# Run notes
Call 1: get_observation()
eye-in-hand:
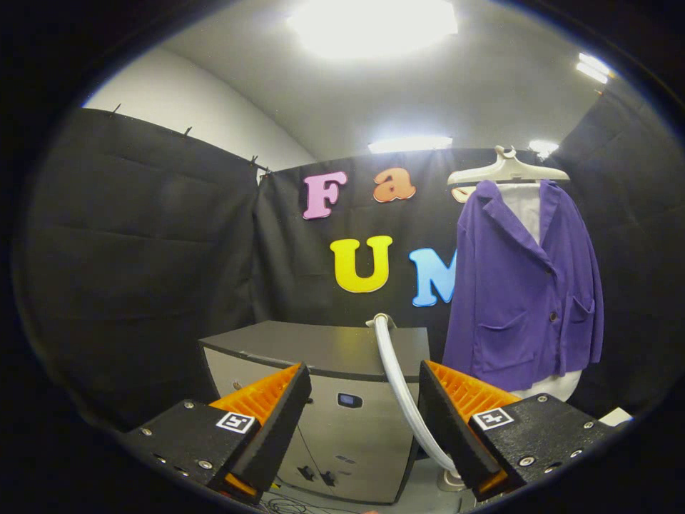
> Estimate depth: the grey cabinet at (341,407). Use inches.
around 12.6 inches
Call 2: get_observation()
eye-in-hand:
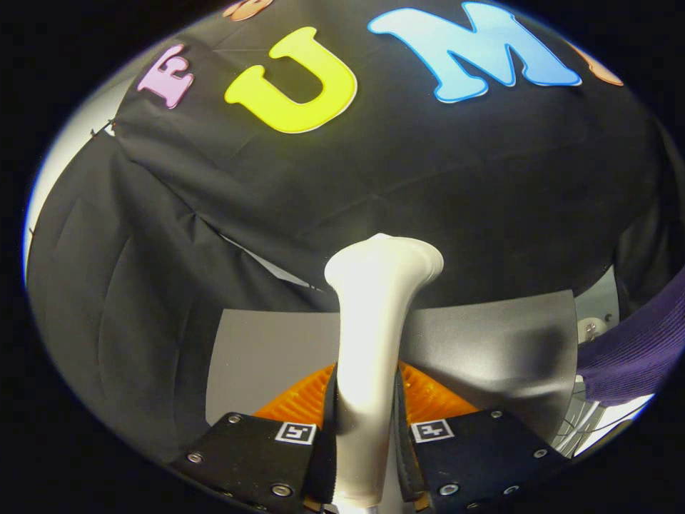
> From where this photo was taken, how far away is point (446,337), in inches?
around 6.0 inches
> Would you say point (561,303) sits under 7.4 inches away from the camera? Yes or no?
yes
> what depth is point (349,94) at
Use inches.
around 15.0 inches
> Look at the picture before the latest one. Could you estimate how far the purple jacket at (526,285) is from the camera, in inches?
around 15.7 inches
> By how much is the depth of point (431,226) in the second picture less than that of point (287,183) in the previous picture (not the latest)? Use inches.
27.6 inches
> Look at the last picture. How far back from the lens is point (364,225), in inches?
around 26.0 inches
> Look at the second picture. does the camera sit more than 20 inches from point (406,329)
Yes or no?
no
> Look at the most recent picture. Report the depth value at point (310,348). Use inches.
around 9.2 inches
